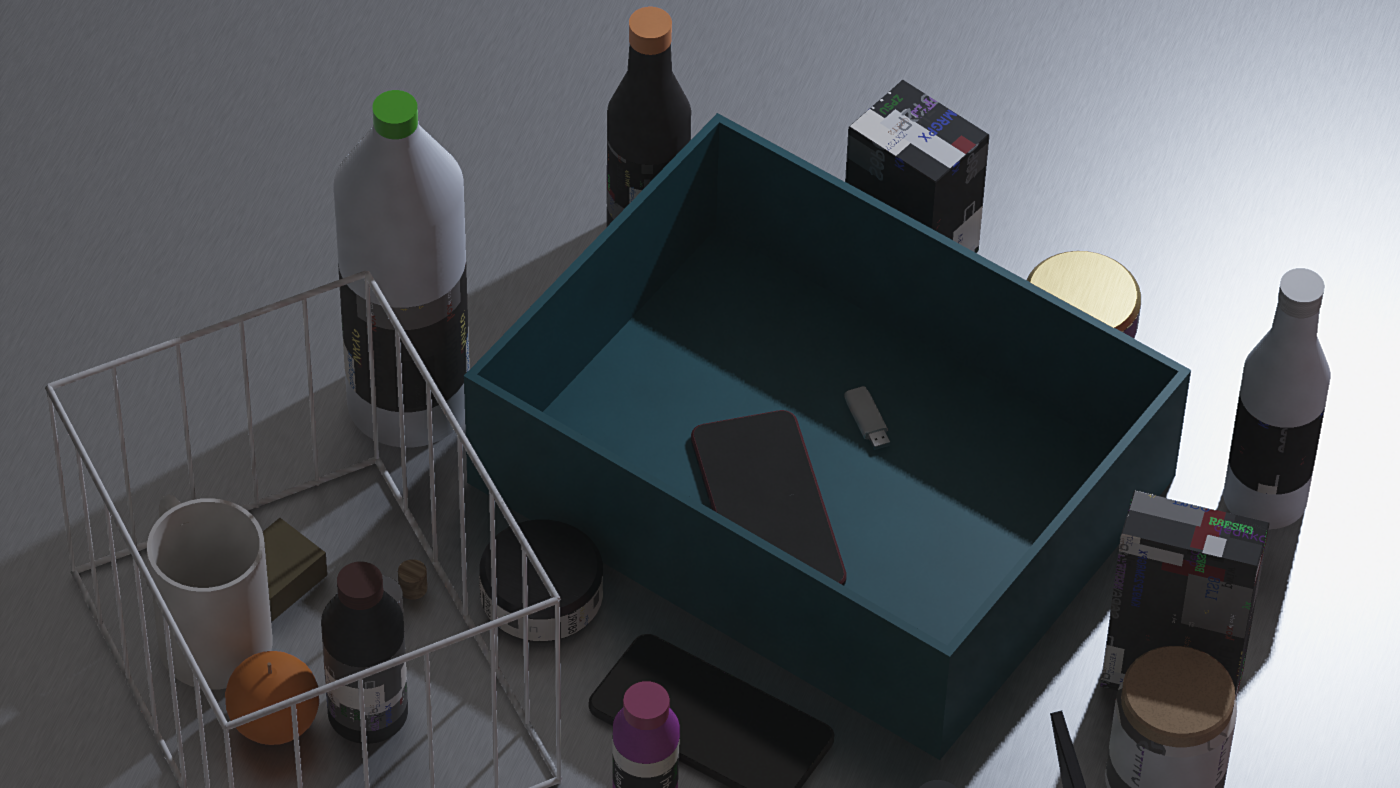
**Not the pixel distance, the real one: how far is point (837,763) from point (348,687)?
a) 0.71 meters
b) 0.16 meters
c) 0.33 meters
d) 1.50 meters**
c

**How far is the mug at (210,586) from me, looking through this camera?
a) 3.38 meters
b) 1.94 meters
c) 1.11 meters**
a

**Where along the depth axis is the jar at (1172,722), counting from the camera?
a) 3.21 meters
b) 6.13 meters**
a

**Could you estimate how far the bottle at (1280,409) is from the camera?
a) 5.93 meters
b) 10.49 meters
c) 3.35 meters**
c

